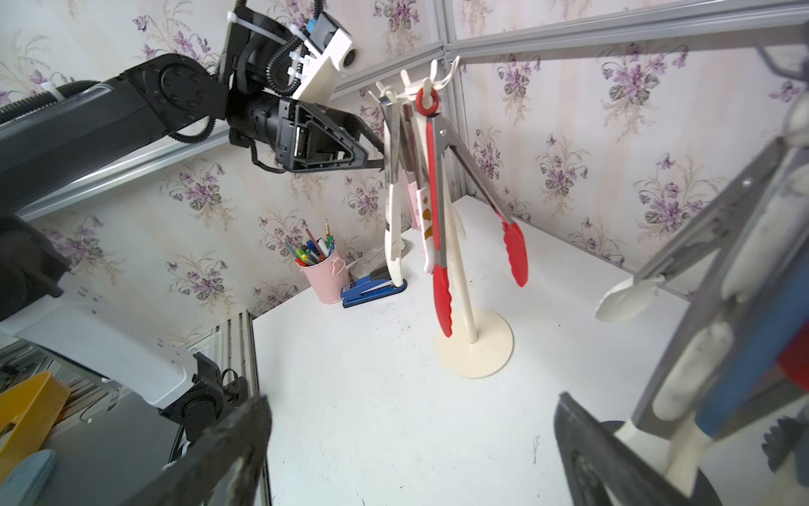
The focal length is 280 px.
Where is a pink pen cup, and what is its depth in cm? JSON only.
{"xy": [327, 276], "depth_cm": 64.6}
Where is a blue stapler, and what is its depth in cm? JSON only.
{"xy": [375, 287], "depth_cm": 65.8}
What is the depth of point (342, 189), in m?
0.76
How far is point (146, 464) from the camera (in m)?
0.50
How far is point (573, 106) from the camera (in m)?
0.55
